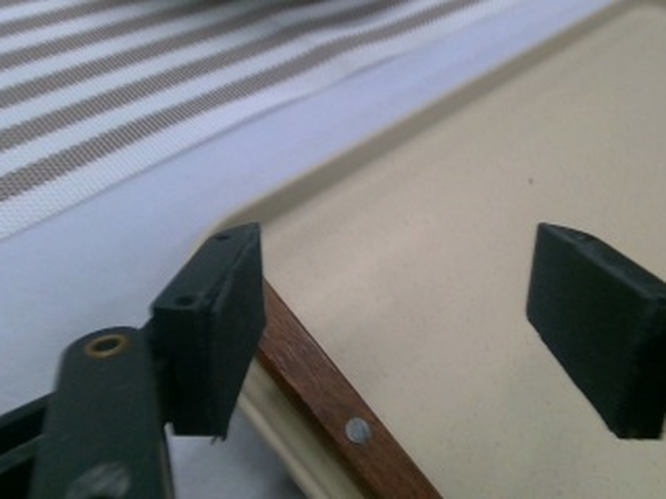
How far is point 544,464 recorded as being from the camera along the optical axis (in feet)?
0.413

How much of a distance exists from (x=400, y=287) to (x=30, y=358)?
0.111 m

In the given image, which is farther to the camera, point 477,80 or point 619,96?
point 619,96

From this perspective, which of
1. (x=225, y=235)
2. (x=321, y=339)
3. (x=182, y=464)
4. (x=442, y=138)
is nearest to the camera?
(x=225, y=235)

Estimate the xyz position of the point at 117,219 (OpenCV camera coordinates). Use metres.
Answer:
(-0.073, -0.010, 0.157)

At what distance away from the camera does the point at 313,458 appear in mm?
116

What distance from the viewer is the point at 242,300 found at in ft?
0.271

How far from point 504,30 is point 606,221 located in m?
0.145

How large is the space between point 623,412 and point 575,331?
0.055ft

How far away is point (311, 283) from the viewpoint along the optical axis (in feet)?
0.489

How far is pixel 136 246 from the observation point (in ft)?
0.498

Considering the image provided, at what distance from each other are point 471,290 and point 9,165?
0.168 metres

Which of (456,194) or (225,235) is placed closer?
(225,235)

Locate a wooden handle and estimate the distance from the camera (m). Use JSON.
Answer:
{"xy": [338, 406], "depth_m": 0.115}

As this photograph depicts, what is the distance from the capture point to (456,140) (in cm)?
19.7

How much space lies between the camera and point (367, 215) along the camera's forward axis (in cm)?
16.7

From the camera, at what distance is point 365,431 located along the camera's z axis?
0.368ft

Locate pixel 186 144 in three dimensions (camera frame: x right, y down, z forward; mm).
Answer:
(-57, -41, 179)
